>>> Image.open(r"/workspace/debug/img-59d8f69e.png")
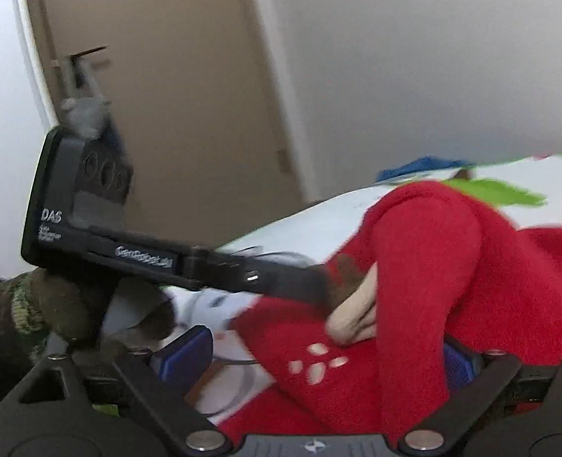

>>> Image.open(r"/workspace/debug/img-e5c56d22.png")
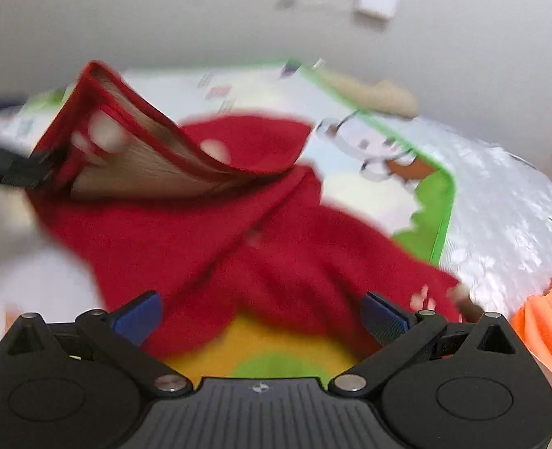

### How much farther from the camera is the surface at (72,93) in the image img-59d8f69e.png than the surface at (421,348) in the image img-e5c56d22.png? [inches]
43.4 in

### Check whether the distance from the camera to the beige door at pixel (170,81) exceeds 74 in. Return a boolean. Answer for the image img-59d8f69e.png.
false

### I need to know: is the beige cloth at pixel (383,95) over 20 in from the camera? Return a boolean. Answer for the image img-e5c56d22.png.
true

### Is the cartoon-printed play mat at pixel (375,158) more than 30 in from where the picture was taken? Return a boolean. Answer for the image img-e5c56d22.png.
false

